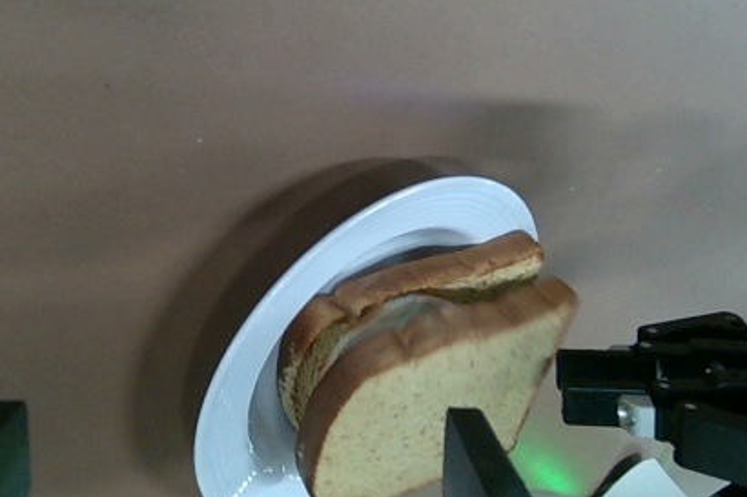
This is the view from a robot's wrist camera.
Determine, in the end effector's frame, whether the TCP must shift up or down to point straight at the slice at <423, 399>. down
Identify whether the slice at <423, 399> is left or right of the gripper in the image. right
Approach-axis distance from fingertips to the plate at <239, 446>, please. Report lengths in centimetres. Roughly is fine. 16cm
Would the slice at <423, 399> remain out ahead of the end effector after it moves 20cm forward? no
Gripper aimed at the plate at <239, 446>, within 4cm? no
